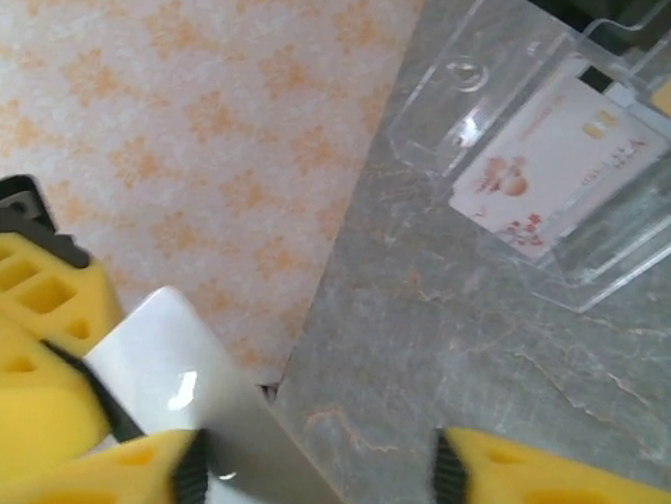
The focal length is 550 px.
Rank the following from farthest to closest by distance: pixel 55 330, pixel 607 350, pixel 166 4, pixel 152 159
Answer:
pixel 152 159 → pixel 166 4 → pixel 607 350 → pixel 55 330

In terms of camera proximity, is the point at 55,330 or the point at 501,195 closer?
the point at 55,330

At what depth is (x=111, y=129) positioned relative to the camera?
0.557m

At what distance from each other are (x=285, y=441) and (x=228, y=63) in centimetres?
54.0

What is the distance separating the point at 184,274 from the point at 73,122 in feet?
0.659

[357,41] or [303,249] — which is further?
[303,249]

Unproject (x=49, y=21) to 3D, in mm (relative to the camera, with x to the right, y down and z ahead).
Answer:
(-273, -220, 509)

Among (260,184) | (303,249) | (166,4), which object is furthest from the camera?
(303,249)

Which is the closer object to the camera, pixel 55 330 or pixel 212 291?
pixel 55 330

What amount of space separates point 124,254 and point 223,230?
11.3 centimetres

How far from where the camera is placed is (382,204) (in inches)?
20.38

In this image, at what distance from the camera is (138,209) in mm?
592

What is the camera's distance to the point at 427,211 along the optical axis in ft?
1.452

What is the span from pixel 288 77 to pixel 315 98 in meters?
0.037

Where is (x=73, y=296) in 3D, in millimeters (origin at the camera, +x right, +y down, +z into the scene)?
(-59, 10, 122)

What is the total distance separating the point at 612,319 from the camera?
268 mm

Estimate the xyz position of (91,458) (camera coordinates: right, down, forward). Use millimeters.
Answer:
(-35, 29, 77)

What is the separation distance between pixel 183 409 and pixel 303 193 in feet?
1.815

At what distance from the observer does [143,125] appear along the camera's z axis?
0.565 meters

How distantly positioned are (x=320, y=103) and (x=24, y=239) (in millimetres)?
506

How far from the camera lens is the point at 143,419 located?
10.0 centimetres

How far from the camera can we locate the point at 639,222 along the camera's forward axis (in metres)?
0.266

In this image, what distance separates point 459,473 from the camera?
8.5 centimetres
